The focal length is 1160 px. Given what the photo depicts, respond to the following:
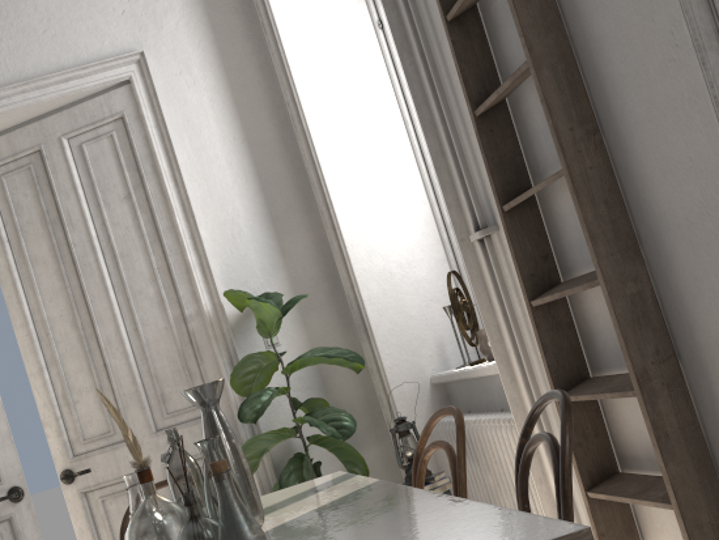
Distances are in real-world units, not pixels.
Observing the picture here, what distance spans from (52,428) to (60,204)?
1168mm

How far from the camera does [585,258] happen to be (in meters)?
2.90

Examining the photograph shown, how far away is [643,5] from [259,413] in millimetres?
3239

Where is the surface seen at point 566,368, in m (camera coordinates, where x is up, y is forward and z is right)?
(-0.26, 3.04, 0.53)

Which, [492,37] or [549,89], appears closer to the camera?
[549,89]

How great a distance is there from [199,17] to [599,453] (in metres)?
3.72

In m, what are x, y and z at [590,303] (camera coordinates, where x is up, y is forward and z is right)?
(-0.09, 2.95, 0.57)

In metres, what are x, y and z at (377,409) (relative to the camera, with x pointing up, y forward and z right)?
(-0.71, 5.86, 0.09)

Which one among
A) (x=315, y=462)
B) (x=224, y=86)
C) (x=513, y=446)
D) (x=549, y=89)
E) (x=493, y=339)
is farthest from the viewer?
(x=224, y=86)

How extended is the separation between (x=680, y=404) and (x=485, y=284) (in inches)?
48.1

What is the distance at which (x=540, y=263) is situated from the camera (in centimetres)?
305

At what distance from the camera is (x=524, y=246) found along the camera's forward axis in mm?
3052

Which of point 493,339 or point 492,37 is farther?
point 493,339

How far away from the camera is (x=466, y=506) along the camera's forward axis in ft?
7.15

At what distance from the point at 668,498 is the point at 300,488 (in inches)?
52.8

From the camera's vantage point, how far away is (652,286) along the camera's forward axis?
101 inches

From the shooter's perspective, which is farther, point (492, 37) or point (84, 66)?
point (84, 66)

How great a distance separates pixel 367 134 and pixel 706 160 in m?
3.51

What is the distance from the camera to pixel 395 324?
5.56 meters

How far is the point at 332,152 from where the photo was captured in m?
5.62

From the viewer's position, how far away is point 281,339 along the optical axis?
19.1ft

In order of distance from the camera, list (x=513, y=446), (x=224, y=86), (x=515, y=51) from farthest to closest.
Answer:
(x=224, y=86) > (x=513, y=446) > (x=515, y=51)

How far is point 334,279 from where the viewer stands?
19.4 feet
